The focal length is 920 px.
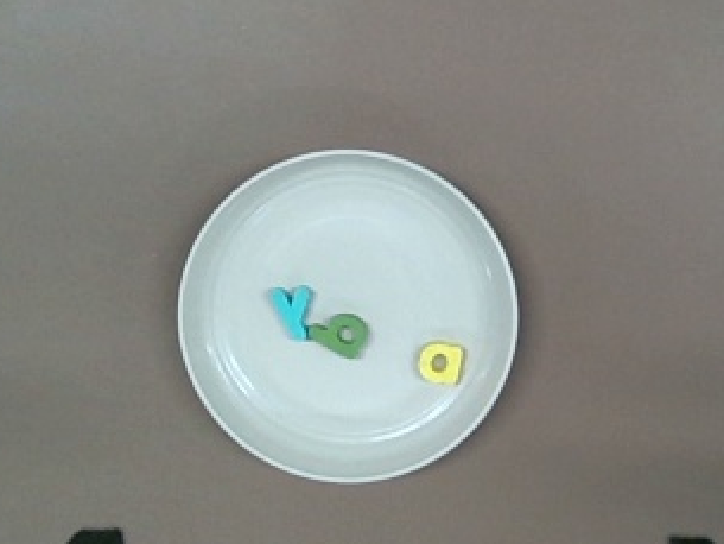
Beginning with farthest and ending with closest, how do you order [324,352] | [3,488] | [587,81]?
[3,488] → [324,352] → [587,81]

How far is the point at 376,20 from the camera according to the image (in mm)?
536

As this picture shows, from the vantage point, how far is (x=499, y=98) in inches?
21.11

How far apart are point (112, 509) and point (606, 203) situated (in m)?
0.36

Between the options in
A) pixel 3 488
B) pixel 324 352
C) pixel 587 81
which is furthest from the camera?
pixel 3 488

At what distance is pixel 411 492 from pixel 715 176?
0.27 metres

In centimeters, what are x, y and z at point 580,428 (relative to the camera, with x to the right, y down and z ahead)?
(13.6, 9.7, 56.3)

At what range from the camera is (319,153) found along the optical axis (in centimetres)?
52.5

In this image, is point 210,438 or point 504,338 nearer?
point 504,338

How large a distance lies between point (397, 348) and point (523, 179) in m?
0.13

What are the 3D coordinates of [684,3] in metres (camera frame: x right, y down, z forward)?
(0.190, -0.158, 0.516)

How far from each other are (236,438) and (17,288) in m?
0.16

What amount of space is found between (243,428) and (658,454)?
10.04 inches

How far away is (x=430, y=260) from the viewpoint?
550mm

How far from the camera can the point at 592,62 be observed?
0.53 m

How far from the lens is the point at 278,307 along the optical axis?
562 millimetres

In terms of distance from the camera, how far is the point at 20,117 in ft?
1.86

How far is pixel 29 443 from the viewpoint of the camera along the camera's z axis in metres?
0.60

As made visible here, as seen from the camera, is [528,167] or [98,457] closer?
[528,167]

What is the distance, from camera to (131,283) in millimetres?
577

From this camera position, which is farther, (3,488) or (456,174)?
(3,488)

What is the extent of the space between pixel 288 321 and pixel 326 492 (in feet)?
0.37

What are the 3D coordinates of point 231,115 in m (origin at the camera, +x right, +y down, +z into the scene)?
(-0.076, -0.094, 0.554)
